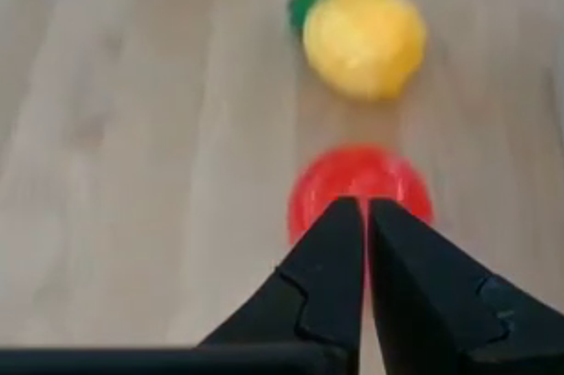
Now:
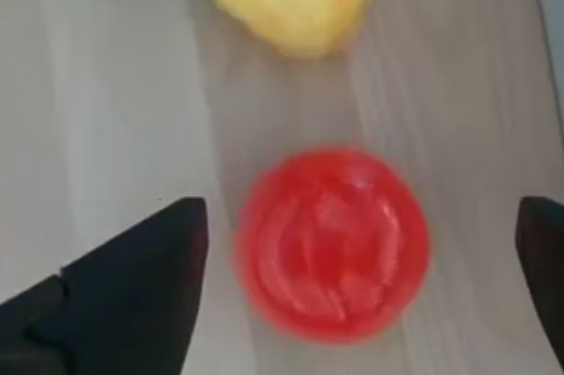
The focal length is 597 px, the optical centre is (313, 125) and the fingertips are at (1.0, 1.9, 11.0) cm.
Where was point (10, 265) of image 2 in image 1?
[146, 202]
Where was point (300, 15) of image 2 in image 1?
[356, 57]
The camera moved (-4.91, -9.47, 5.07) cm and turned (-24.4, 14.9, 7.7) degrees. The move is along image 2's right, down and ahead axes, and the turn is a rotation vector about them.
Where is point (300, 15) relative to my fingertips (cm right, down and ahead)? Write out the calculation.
Same point in image 1: (356, 57)
Lens distortion: small
Without the rotation = (356, 57) rotated by (24.4, -14.9, -7.7) degrees = (160, -232)
Shift in y = -232 - 15 = -247 px
Pixels from centre = -232 - 125 = -357 px
Depth = (focal length * move down - pixels from centre * move ahead) / shift = (597 * (-9.47) - (-357) * 5.07) / (-247) = (-5653.59 - (-1809.99)) / (-247) = -3843.6 / (-247) = 15.6 cm
Right of the camera = (x - centre x) * depth / focal length = (300 - 313) * 15.6 / 597 = -0.3 cm
Down from the camera = (y - centre y) * depth / focal length = (15 - 125) * 15.6 / 597 = -2.9 cm
Offset = (right, down, depth) - fingertips = (-0.3, -2.9, 15.6) - (1.0, 1.9, 11.0) = (-1.3, -4.8, 4.6) cm
Would closing now pinch that exact spot? no
